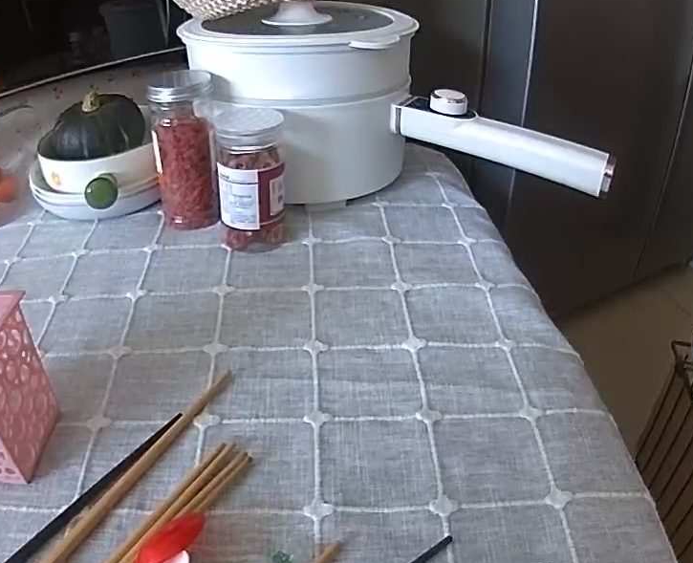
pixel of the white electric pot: (312, 107)
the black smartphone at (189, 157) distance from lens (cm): no black smartphone visible
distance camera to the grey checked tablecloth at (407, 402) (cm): 38.0
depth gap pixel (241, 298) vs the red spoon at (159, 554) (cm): 20.8
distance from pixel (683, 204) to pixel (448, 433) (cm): 89.1
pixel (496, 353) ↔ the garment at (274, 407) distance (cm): garment not visible
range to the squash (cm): 54.0
